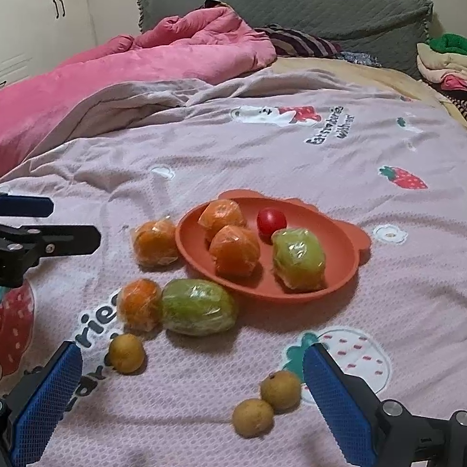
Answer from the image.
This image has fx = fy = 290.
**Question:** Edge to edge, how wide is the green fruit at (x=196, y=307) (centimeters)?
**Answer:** That'd be about 5.0 cm.

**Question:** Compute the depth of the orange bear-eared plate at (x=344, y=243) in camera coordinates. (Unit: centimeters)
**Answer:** I'd say 22.2 cm.

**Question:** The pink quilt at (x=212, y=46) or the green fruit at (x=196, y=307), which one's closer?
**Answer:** The green fruit.

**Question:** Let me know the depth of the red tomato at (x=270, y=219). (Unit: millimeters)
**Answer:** Approximately 258 mm.

